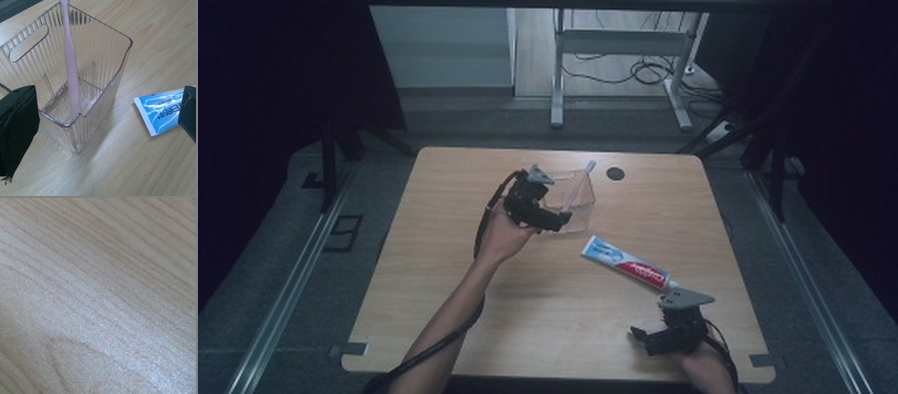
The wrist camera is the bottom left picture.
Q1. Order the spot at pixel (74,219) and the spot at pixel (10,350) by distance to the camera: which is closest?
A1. Looks like the spot at pixel (10,350).

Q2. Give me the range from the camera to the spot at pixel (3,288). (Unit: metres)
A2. The depth is 0.104 m.

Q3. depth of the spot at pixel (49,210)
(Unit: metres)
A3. I'd say 0.119 m.

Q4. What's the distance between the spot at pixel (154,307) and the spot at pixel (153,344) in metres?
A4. Around 0.013 m.

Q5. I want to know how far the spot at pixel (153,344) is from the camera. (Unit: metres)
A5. It's 0.101 m away.

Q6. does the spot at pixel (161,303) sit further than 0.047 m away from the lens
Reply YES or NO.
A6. YES

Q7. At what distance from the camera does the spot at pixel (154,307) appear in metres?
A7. Estimated at 0.106 m.

